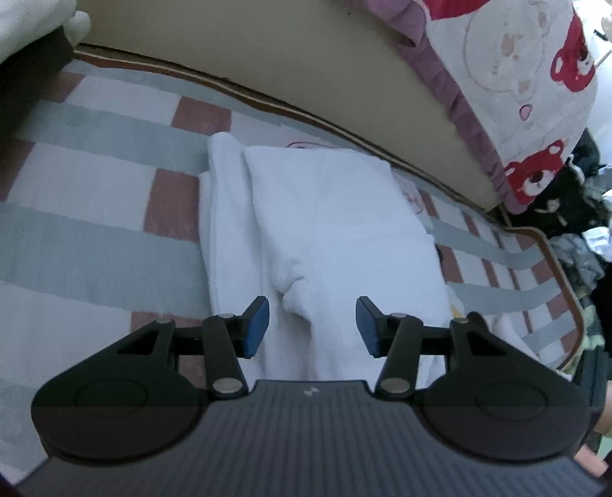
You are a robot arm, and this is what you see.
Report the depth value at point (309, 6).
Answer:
26.3 centimeters
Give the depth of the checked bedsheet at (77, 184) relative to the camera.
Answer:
16.2 centimeters
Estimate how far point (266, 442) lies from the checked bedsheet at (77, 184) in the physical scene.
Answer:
22.4 centimeters
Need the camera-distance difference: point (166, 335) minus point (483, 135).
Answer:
-36.6 centimeters
